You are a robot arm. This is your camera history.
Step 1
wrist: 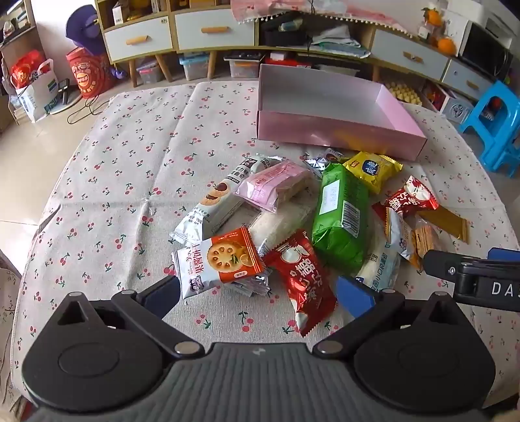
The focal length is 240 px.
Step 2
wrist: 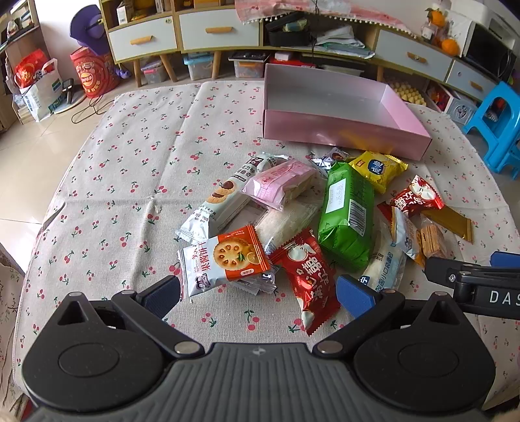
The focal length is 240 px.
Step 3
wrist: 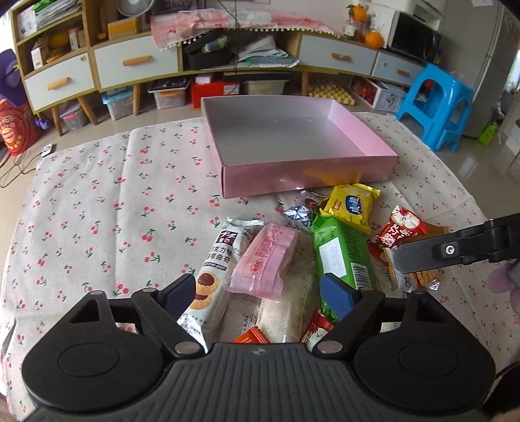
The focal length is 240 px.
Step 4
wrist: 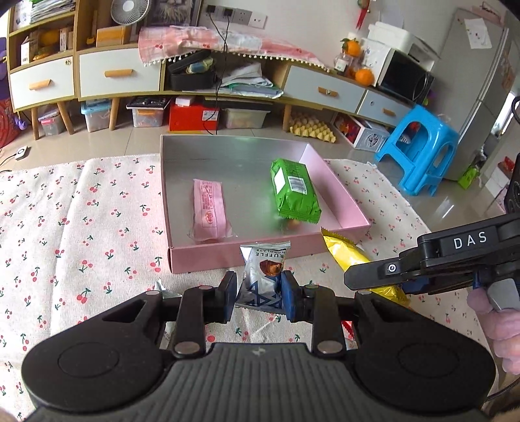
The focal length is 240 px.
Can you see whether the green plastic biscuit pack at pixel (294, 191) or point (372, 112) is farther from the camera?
point (372, 112)
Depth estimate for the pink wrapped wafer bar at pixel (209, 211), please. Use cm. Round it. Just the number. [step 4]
26
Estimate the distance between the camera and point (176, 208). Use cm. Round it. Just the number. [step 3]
26
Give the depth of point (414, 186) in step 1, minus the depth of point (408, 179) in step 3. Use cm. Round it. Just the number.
-11
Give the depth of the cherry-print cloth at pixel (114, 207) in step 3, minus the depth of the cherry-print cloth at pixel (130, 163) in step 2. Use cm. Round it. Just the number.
-5
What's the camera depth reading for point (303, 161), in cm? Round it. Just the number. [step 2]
30
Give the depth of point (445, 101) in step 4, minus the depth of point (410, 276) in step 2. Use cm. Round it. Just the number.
94
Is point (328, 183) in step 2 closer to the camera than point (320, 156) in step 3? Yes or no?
yes
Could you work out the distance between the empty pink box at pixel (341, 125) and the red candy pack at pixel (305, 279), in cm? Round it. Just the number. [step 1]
20
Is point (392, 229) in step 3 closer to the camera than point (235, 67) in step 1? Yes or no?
yes
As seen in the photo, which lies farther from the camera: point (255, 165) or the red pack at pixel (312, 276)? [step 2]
point (255, 165)
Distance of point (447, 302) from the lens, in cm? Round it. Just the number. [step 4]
28
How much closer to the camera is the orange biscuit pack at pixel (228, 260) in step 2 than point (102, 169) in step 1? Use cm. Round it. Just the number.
11
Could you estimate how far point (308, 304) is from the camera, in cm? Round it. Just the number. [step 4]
10
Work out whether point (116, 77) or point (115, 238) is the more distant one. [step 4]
point (116, 77)
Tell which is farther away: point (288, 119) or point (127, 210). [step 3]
point (288, 119)
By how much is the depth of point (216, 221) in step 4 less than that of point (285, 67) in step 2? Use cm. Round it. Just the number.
13
